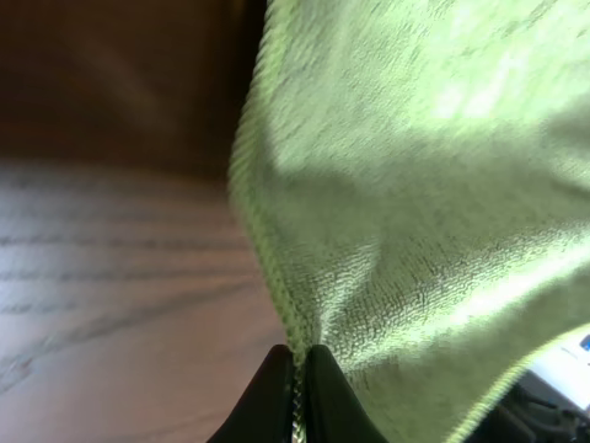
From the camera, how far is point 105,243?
Approximately 10.1 centimeters.

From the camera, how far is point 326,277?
Approximately 12.3 centimeters.

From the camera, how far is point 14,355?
Approximately 10.1 centimeters.

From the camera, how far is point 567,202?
Approximately 20.4 centimeters.

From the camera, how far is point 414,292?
Approximately 14.2 centimeters.

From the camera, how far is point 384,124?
Approximately 13.8 centimeters.

